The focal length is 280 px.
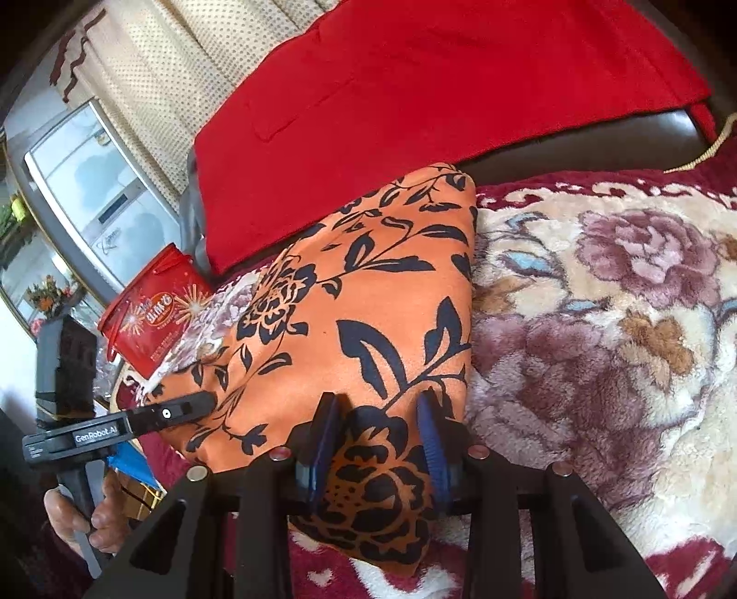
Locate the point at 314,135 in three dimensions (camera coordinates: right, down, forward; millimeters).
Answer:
(-101, -318, 396)

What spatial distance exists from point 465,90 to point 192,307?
67.3 cm

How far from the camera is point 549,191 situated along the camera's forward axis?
0.198 m

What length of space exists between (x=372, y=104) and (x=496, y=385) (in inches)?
16.26

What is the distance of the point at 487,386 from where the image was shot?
0.114 meters

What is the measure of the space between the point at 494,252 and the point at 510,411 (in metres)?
0.114

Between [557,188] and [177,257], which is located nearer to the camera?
[557,188]

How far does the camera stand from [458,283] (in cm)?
13.2

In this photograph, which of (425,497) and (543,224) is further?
(543,224)

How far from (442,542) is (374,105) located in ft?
1.547

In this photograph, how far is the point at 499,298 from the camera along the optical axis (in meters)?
0.143

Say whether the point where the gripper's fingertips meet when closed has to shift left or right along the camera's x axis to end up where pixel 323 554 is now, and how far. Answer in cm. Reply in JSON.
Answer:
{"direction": "left", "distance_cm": 2.4}

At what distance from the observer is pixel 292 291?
178 mm

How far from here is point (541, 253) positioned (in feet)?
0.492

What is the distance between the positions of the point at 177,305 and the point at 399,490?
2.109 ft

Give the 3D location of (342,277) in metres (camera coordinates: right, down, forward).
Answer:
(-0.017, -0.025, 0.157)

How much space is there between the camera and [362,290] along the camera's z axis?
0.144m

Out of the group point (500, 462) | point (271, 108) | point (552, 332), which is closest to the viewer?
point (500, 462)

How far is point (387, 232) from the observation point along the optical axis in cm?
16.8

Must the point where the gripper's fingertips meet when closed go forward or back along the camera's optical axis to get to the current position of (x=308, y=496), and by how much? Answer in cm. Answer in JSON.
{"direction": "back", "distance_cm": 6.5}

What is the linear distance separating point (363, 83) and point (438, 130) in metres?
0.160

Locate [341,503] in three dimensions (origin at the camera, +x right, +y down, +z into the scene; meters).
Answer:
(-0.013, 0.071, 0.093)

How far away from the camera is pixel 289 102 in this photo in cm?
39.7

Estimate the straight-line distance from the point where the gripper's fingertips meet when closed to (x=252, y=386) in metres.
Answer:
0.075

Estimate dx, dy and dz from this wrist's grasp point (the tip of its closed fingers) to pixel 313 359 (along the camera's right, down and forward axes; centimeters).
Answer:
(-3.1, -1.8, 0.6)

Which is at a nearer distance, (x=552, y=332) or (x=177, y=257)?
(x=552, y=332)

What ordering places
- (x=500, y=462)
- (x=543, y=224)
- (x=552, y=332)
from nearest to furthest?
(x=500, y=462) < (x=552, y=332) < (x=543, y=224)
